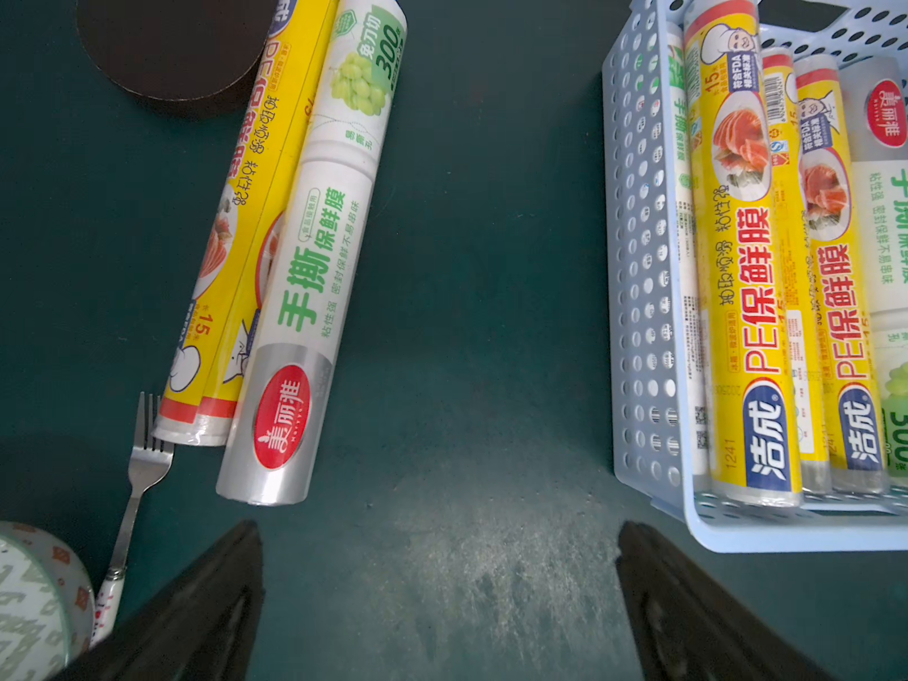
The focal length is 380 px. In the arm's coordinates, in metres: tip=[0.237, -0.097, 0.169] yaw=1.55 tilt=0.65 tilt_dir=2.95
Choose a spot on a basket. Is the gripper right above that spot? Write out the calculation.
Basket: pixel (642, 282)
Going straight down, the gripper lands at: (413, 456)
Gap right in the image ≈ 0.142 m
Gap up in the image ≈ 0.103 m
Image right, in the arm's axes = (cos(yaw), sin(yaw)) = (cos(1.55), sin(1.55)) = (0.021, 1.000)
Image up, in the arm's axes = (-sin(yaw), cos(yaw)) = (-1.000, 0.021)
Move = gap right · image right + gap up · image up = 0.142 · (0.021, 1.000) + 0.103 · (-1.000, 0.021) = (-0.100, 0.144) m
Goal = tip + move = (0.237, -0.097) + (-0.100, 0.144) = (0.137, 0.047) m
Length of the move = √((-0.100)² + 0.144²) = 0.175 m
Lined up (within 0.02 m)? 0.175 ≥ 0.02, so no
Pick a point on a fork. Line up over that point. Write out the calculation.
Fork: pixel (151, 455)
Going straight down, the gripper lands at: (413, 456)
Gap right in the image ≈ -0.160 m
Gap up in the image ≈ 0.003 m
Image right, in the arm's axes = (cos(yaw), sin(yaw)) = (cos(1.55), sin(1.55)) = (0.021, 1.000)
Image up, in the arm's axes = (-sin(yaw), cos(yaw)) = (-1.000, 0.021)
Move = gap right · image right + gap up · image up = -0.160 · (0.021, 1.000) + 0.003 · (-1.000, 0.021) = (-0.006, -0.160) m
Goal = tip + move = (0.237, -0.097) + (-0.006, -0.160) = (0.231, -0.257) m
Length of the move = √((-0.006)² + (-0.160)²) = 0.160 m
Lined up before the move (within 0.02 m)? 0.160 ≥ 0.02, so no
